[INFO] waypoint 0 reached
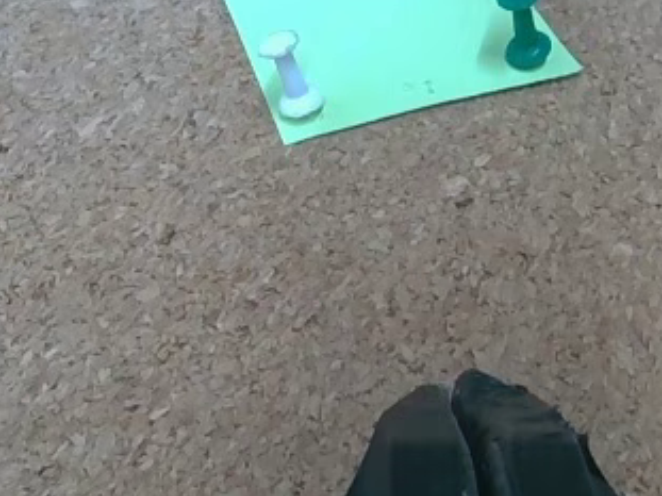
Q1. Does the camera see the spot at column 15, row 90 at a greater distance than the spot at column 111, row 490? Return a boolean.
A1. True

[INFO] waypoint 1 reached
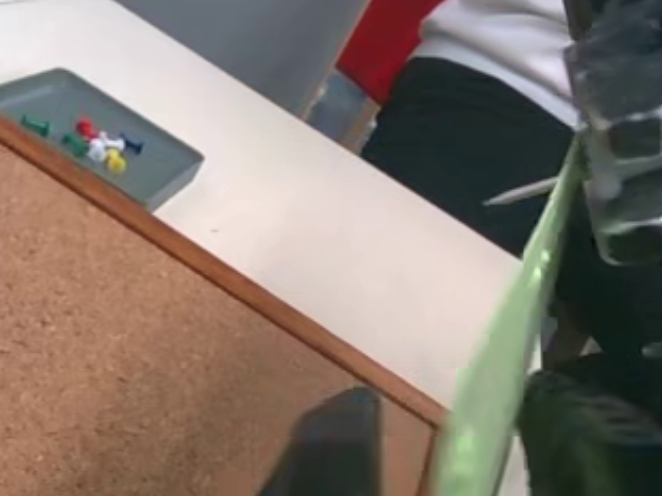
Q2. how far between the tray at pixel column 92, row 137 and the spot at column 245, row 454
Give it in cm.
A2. 21.7

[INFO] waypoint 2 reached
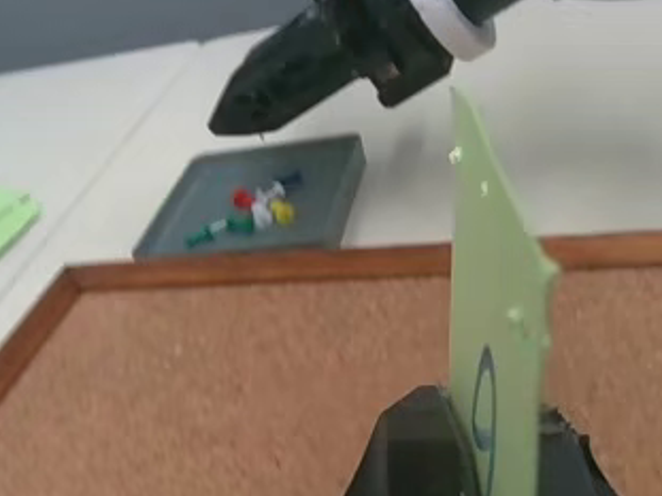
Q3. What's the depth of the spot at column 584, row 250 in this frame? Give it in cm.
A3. 27.8

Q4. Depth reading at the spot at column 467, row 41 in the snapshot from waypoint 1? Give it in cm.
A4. 95.4

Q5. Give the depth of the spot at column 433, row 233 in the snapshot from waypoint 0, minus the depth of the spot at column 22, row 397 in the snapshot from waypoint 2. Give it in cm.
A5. -17.9

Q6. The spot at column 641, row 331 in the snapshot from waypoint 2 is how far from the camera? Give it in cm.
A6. 24.5

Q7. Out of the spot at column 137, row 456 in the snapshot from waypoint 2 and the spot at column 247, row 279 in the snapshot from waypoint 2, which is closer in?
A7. spot at column 137, row 456 in the snapshot from waypoint 2

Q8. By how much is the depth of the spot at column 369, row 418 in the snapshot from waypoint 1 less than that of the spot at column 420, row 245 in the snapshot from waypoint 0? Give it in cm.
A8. 3.6

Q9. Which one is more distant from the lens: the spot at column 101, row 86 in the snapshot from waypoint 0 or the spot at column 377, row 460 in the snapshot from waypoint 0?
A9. spot at column 101, row 86 in the snapshot from waypoint 0

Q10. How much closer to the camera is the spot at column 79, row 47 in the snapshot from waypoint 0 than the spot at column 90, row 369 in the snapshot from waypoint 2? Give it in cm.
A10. 14.7

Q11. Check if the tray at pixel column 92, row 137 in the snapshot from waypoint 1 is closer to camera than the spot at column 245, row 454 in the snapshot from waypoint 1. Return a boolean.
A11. False

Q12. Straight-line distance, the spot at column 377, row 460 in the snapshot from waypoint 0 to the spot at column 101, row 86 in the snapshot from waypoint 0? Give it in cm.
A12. 9.8

